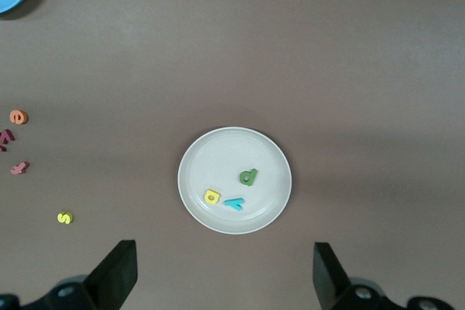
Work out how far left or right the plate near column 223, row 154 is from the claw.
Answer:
Left by 2.8 centimeters
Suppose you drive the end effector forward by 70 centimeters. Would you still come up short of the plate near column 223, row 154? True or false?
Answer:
False
